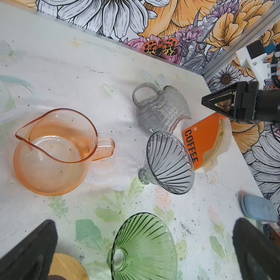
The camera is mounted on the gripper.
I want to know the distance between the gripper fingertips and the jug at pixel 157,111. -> Distance from the fingertips to the jug at pixel 157,111: 321mm.
